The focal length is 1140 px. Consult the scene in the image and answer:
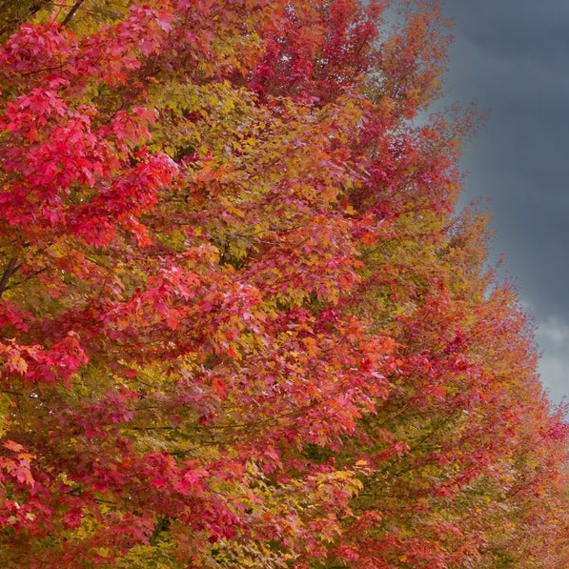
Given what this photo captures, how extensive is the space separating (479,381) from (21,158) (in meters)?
12.7

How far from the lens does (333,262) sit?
1162cm

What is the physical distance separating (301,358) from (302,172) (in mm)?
2466

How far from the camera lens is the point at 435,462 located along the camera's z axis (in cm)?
1844

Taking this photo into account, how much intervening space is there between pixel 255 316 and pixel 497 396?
43.7 feet

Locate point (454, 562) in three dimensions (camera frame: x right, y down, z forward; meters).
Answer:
(3.43, 5.63, 22.78)

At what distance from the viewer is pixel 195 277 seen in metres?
8.42

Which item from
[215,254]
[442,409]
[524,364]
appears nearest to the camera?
[215,254]

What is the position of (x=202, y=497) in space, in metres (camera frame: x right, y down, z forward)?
(-0.62, 1.61, 8.52)

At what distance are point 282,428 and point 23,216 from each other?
134 inches

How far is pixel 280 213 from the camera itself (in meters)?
11.9

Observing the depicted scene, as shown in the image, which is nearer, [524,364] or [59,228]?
[59,228]

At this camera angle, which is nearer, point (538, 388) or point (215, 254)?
point (215, 254)

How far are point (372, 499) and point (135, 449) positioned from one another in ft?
30.9

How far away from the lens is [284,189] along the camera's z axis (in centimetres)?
1221

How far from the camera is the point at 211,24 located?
9.79 metres

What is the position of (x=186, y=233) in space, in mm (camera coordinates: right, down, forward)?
(-855, -435, 9942)

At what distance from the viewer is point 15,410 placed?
8712mm

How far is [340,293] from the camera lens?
14096 mm

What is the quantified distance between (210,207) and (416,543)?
8674 millimetres

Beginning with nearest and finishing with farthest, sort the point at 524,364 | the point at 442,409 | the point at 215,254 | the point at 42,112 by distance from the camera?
the point at 42,112
the point at 215,254
the point at 442,409
the point at 524,364

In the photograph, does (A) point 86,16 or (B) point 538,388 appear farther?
(B) point 538,388

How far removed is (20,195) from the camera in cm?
797
